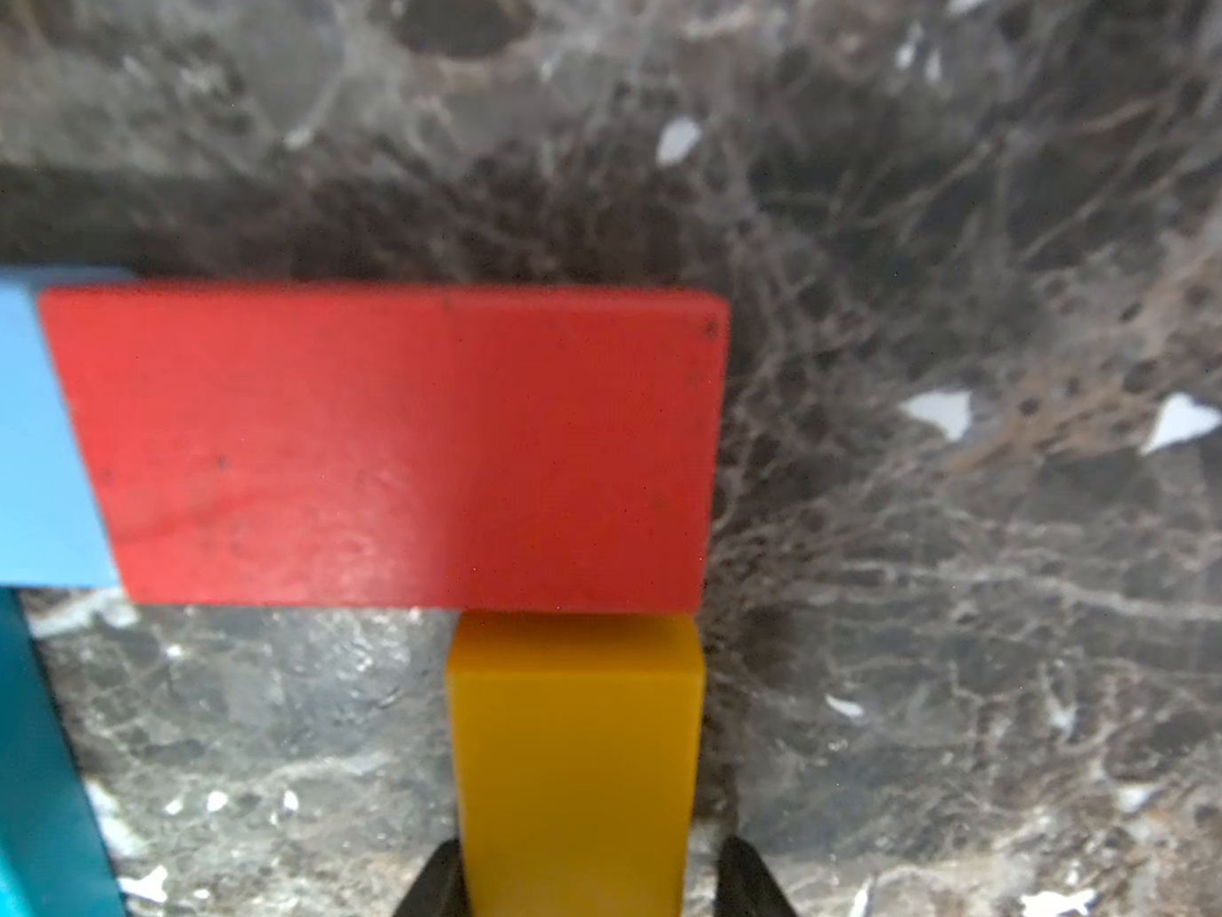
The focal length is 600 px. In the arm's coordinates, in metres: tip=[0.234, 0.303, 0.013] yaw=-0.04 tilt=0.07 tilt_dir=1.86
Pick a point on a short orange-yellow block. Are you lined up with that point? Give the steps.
Short orange-yellow block: pixel (577, 757)
Where the gripper would land: (593, 856)
Offset right in the image ≈ -0.001 m
Offset up in the image ≈ 0.032 m
Image right, in the arm's axes = (cos(yaw), sin(yaw)) = (cos(-0.04), sin(-0.04)) = (0.999, -0.040)
Image up, in the arm's axes = (-sin(yaw), cos(yaw)) = (0.040, 0.999)
Move = offset right × image right + offset up × image up = -0.001 × (0.999, -0.040) + 0.032 × (0.040, 0.999) = (0.000, 0.032) m
New position = tip + move = (0.234, 0.303) + (0.000, 0.032) = (0.234, 0.335) m
Distance to move = √(0.000² + 0.032²) = 0.032 m
Lined up (within 0.02 m)? 0.032 ≥ 0.02, so no
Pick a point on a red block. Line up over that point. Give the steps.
Red block: pixel (390, 451)
Where the gripper would land: (593, 856)
Offset right in the image ≈ -0.019 m
Offset up in the image ≈ 0.067 m
Image right, in the arm's axes = (cos(yaw), sin(yaw)) = (cos(-0.04), sin(-0.04)) = (0.999, -0.040)
Image up, in the arm's axes = (-sin(yaw), cos(yaw)) = (0.040, 0.999)
Move = offset right × image right + offset up × image up = -0.019 × (0.999, -0.040) + 0.067 × (0.040, 0.999) = (-0.016, 0.068) m
New position = tip + move = (0.234, 0.303) + (-0.016, 0.068) = (0.218, 0.371) m
Distance to move = √((-0.016)² + 0.068²) = 0.070 m
Already lined up (within 0.02 m)? 0.070 ≥ 0.02, so no
